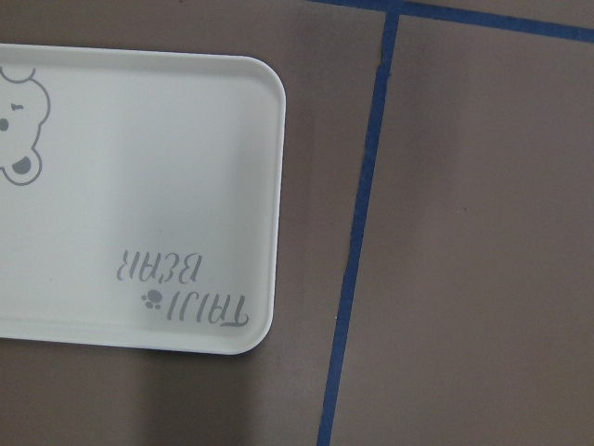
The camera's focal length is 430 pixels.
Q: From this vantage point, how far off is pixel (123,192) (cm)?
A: 33.3 cm, roughly.
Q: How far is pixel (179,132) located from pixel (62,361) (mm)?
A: It's about 205 mm.
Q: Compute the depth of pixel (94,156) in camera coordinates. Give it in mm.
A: Depth: 332 mm.
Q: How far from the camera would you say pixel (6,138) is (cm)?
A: Pixel (6,138) sits about 33.2 cm away.
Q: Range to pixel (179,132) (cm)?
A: Somewhere near 33.0 cm.
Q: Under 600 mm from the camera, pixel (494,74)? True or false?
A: True
